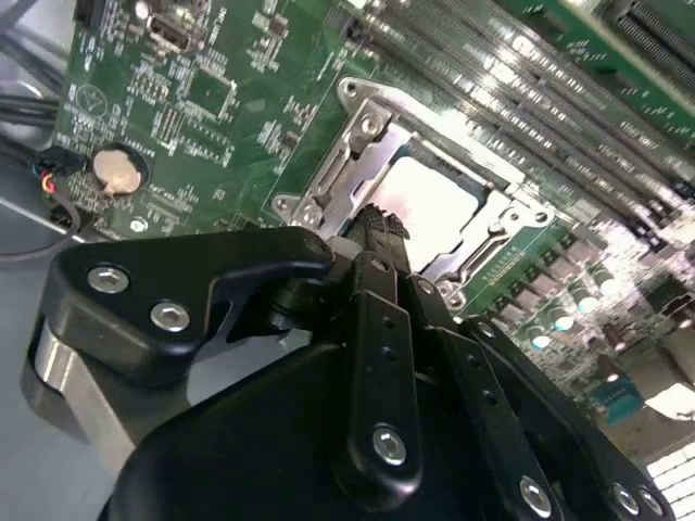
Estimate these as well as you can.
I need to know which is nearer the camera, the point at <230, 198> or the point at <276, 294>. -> point at <276, 294>
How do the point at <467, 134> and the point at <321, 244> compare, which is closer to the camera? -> point at <321, 244>
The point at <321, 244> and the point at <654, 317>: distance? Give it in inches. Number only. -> 7.1
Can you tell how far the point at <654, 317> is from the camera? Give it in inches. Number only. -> 8.0
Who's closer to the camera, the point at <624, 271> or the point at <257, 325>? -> point at <257, 325>
